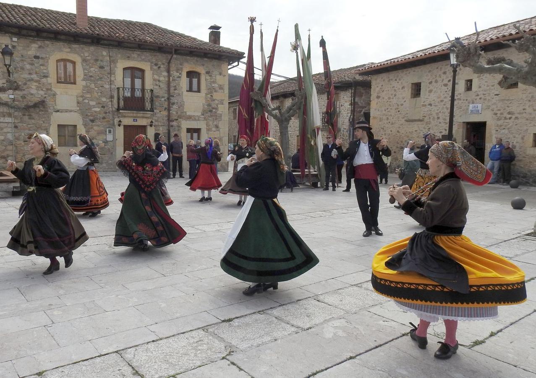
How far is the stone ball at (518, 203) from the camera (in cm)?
998.4
